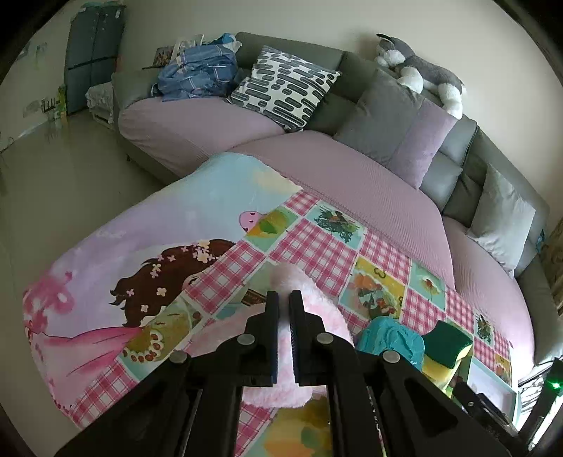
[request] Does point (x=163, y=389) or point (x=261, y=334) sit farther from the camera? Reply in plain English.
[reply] Point (x=261, y=334) is deeper.
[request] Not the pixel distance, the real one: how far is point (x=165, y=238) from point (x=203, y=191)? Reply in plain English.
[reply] About 130 millimeters.
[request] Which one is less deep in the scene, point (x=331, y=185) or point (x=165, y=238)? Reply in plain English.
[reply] Closer: point (x=165, y=238)
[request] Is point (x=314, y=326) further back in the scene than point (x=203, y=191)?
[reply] no
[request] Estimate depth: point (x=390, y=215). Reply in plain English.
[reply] About 524 millimeters from the camera.
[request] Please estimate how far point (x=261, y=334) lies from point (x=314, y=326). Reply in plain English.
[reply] My estimate is 23 millimeters.
